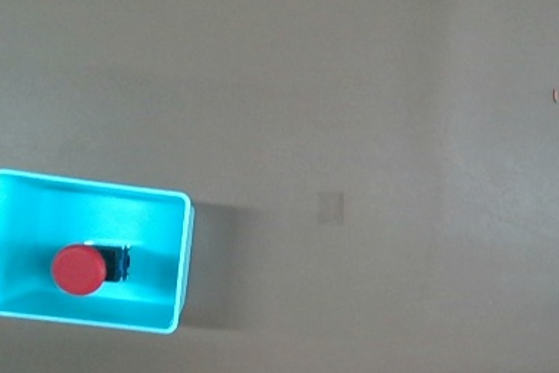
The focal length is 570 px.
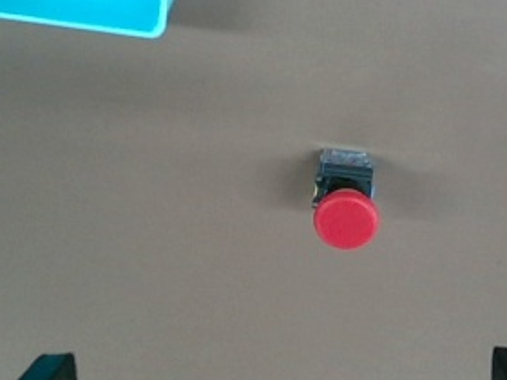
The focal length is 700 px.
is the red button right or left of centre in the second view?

right

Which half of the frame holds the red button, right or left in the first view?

left

